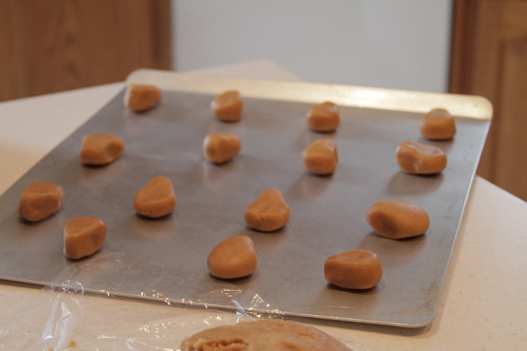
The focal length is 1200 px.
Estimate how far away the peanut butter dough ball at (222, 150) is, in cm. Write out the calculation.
Opposite edges: (202, 148), (241, 148)
Physical size ~ 3.3 cm
Size in the image = 241 - 202 = 39 px
Depth = focal length * physical size / size in the image = 1200 * 3.3 / 39 = 101.5 cm
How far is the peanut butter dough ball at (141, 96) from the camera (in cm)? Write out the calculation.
Opposite edges: (126, 99), (161, 99)
Physical size ~ 3.3 cm
Size in the image = 161 - 126 = 35 px
Depth = focal length * physical size / size in the image = 1200 * 3.3 / 35 = 113.1 cm
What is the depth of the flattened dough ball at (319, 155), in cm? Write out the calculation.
Opposite edges: (319, 138), (320, 175)
Physical size ~ 3.1 cm
Size in the image = sqrt((320 - 319)**2 + (175 - 138)**2) = 37 px
Depth = focal length * physical size / size in the image = 1200 * 3.1 / 37 = 100.5 cm
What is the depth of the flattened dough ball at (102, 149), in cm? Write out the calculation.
Opposite edges: (80, 149), (124, 149)
Physical size ~ 3.7 cm
Size in the image = 124 - 80 = 44 px
Depth = focal length * physical size / size in the image = 1200 * 3.7 / 44 = 100.9 cm
